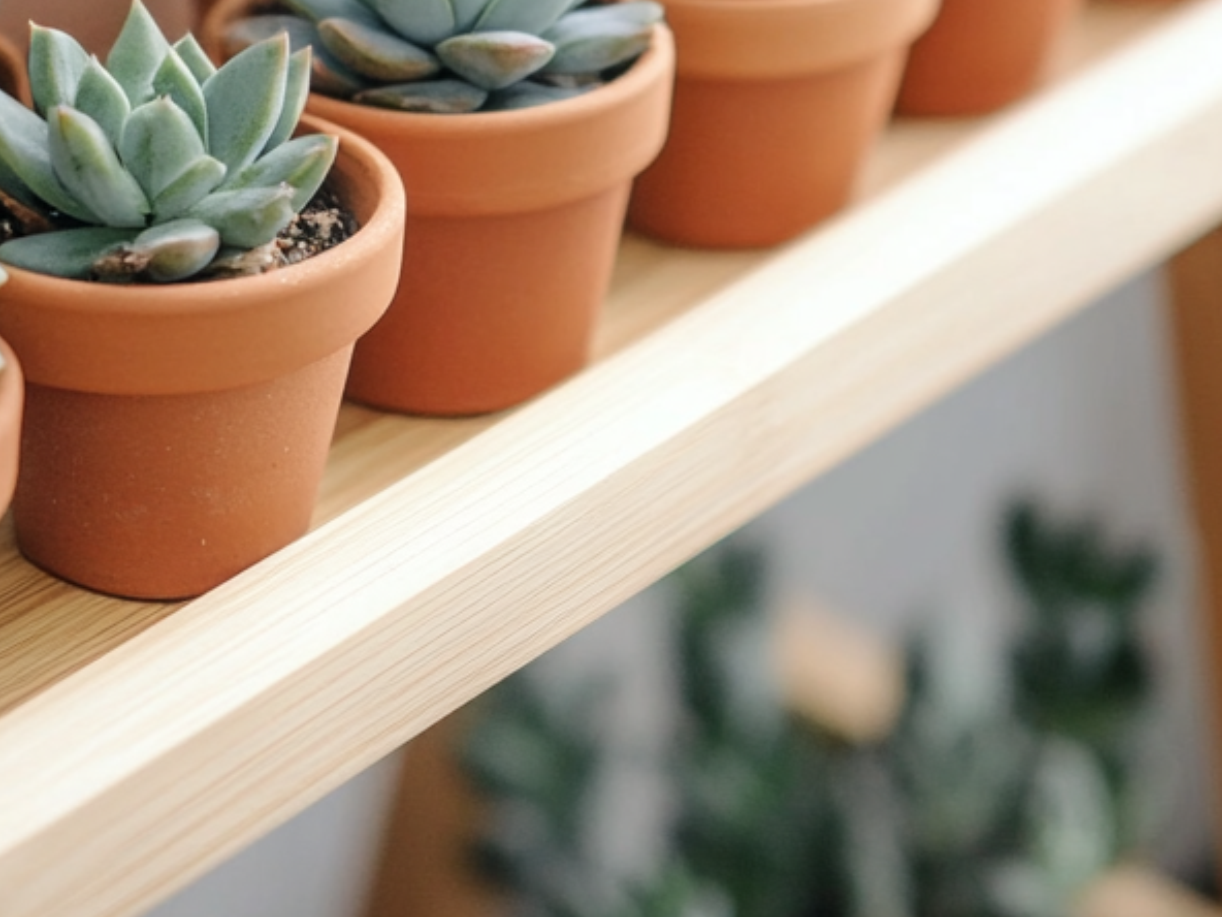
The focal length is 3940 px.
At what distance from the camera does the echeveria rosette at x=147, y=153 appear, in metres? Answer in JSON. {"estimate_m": 0.649}
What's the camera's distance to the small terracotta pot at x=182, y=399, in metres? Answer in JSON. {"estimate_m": 0.655}
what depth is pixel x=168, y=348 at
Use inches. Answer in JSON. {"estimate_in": 25.3}
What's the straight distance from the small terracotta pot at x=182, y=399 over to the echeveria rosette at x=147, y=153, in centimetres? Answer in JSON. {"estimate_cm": 4.2}
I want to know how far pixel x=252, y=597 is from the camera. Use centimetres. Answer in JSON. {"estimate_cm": 67.1}
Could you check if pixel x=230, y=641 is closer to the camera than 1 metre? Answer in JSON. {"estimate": true}
